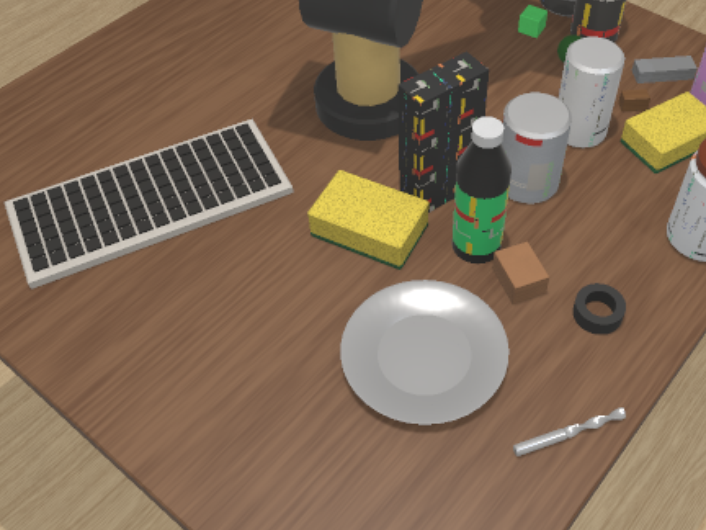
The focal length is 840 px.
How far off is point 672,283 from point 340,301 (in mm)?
356

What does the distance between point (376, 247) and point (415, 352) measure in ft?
0.42

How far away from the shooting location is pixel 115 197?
3.199ft

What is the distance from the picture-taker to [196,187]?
3.219 feet

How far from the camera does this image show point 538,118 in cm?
88.7

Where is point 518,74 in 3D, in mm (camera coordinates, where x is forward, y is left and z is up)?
(1099, -221, 254)

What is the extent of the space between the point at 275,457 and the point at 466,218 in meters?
0.30

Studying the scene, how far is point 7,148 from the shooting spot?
105.8 cm

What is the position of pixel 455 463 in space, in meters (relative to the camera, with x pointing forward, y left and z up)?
(0.771, -0.094, -0.183)

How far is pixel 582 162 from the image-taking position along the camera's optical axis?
0.99m

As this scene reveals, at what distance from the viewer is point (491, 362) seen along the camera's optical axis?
0.82 meters

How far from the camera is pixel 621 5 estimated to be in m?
1.07

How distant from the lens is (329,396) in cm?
82.1

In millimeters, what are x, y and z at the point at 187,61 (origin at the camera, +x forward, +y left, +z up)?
(1146, 223, 275)

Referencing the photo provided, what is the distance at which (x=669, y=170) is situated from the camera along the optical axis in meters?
0.98
